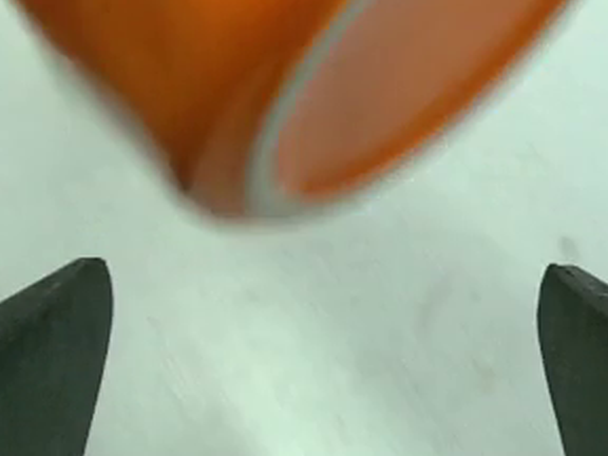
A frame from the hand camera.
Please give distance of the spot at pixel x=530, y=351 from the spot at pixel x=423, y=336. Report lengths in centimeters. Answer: 5.8 centimetres
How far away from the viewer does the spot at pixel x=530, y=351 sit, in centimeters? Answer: 44.1 centimetres
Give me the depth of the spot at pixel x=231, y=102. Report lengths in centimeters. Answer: 8.9 centimetres
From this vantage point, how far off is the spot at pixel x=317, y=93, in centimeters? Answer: 10.0 centimetres
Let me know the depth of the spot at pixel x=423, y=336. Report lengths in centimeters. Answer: 44.1 centimetres
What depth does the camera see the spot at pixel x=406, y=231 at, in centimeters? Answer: 47.2 centimetres
